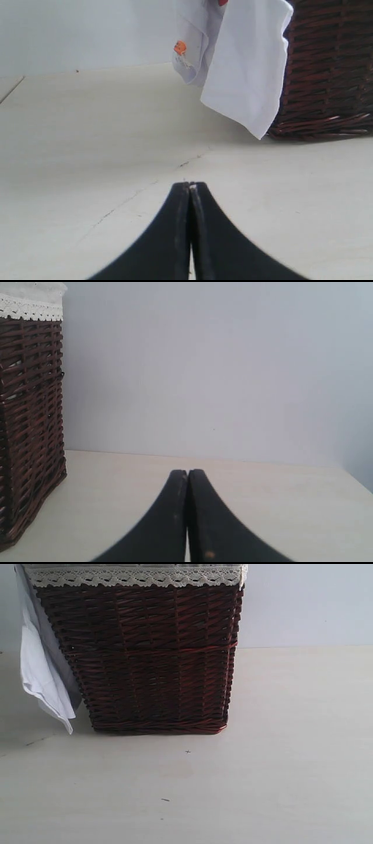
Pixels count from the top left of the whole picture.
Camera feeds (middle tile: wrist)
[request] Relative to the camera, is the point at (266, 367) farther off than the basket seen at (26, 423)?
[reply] Yes
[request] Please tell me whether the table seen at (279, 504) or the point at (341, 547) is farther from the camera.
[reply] The table seen at (279, 504)
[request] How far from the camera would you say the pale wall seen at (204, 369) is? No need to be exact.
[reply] 61 cm
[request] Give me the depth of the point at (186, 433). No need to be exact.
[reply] 66 cm
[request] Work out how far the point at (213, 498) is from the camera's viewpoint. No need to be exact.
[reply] 9 cm
